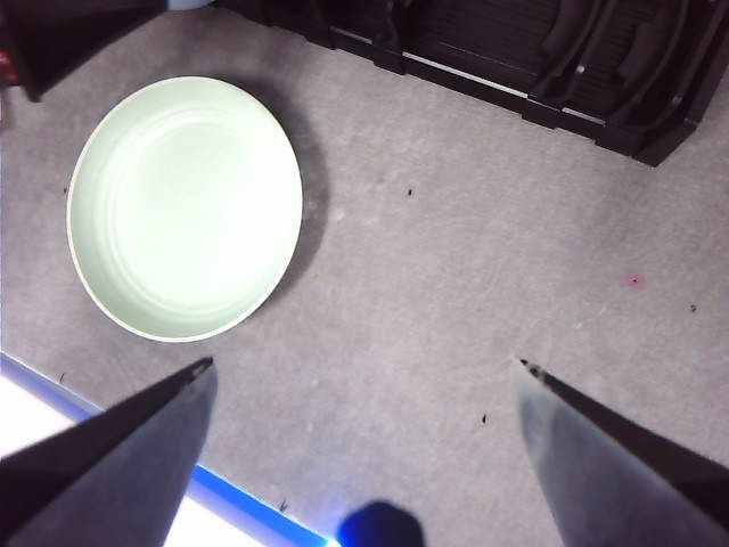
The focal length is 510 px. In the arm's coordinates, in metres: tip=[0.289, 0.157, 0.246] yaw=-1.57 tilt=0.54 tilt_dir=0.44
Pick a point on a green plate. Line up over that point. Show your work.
Green plate: pixel (183, 205)
Where the gripper would land: (452, 346)
Gap right in the image ≈ -0.215 m
Gap up in the image ≈ 0.108 m
Image right, in the arm's axes = (cos(yaw), sin(yaw)) = (cos(-1.57), sin(-1.57)) = (0.001, -1.000)
Image up, in the arm's axes = (-sin(yaw), cos(yaw)) = (1.000, 0.001)
Move = gap right × image right + gap up × image up = -0.215 × (0.001, -1.000) + 0.108 × (1.000, 0.001) = (0.108, 0.215) m
Target = tip + move = (0.289, 0.157) + (0.108, 0.215) = (0.397, 0.372) m
Distance to move = √(0.108² + 0.215²) = 0.241 m
Lined up before moving (within 0.02 m)? 0.241 ≥ 0.02, so no
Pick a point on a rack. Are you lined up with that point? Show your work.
Rack: pixel (535, 58)
Where the gripper would land: (452, 346)
Gap right in the image ≈ 0.057 m
Gap up in the image ≈ 0.193 m
Image right, in the arm's axes = (cos(yaw), sin(yaw)) = (cos(-1.57), sin(-1.57)) = (0.001, -1.000)
Image up, in the arm's axes = (-sin(yaw), cos(yaw)) = (1.000, 0.001)
Move = gap right × image right + gap up × image up = 0.057 × (0.001, -1.000) + 0.193 × (1.000, 0.001) = (0.193, -0.057) m
Target = tip + move = (0.289, 0.157) + (0.193, -0.057) = (0.482, 0.100) m
Distance to move = √(0.193² + (-0.057)²) = 0.201 m
Lined up (within 0.02 m)? 0.201 ≥ 0.02, so no
